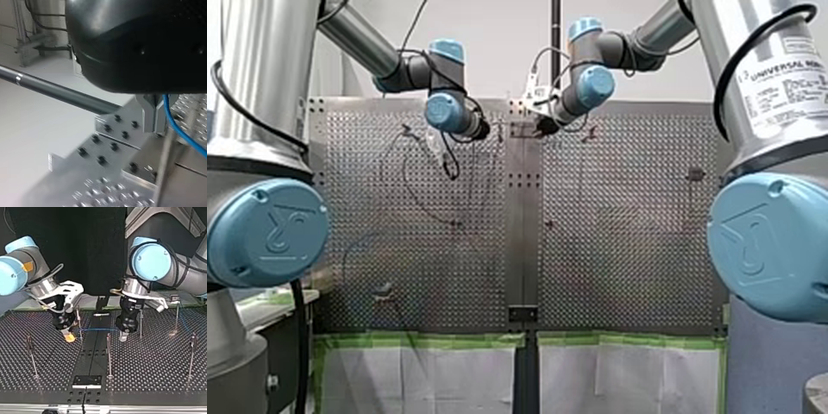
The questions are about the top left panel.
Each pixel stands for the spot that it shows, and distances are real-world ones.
The distance of the spot at (47, 121) from the spot at (185, 151) is about 1.34 m.
The distance of the spot at (52, 177) from the spot at (37, 65) is about 1.98 m.
The distance of the spot at (66, 158) from the spot at (57, 53) is about 2.17 m.
Between the spot at (37, 65) and the spot at (66, 158), the one that comes first in depth is the spot at (66, 158).
Behind the spot at (52, 177), at a greater camera distance, sits the spot at (47, 121), by 1.30 m.
The camera is separated from the spot at (185, 151) by 0.34 m.
From the lens, the spot at (57, 53) is about 2.41 m away.
The spot at (38, 160) appears at a camera distance of 1.34 m.
